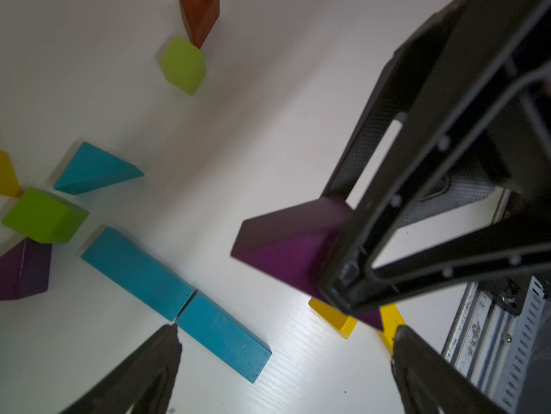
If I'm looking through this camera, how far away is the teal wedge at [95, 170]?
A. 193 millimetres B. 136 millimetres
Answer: A. 193 millimetres
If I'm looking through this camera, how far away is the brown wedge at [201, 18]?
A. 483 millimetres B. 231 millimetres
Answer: B. 231 millimetres
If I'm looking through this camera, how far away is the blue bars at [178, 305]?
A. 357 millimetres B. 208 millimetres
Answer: B. 208 millimetres
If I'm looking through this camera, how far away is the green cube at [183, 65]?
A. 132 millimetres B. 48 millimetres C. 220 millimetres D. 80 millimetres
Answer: C. 220 millimetres
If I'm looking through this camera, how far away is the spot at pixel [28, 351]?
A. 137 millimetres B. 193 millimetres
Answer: B. 193 millimetres
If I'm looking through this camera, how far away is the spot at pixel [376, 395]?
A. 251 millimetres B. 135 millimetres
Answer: A. 251 millimetres
